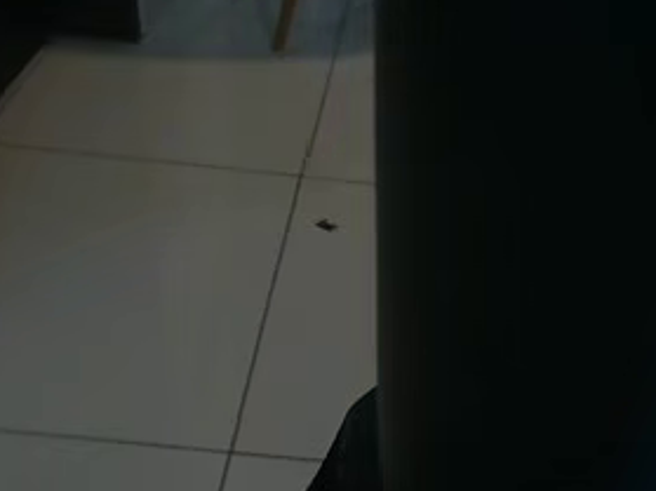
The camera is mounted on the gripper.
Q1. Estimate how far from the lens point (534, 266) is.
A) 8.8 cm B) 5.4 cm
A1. B

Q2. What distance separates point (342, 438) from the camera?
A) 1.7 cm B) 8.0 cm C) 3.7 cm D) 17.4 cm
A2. B

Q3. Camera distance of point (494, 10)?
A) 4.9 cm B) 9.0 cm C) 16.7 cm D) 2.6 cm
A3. A

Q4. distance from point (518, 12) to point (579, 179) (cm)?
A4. 0.9 cm.

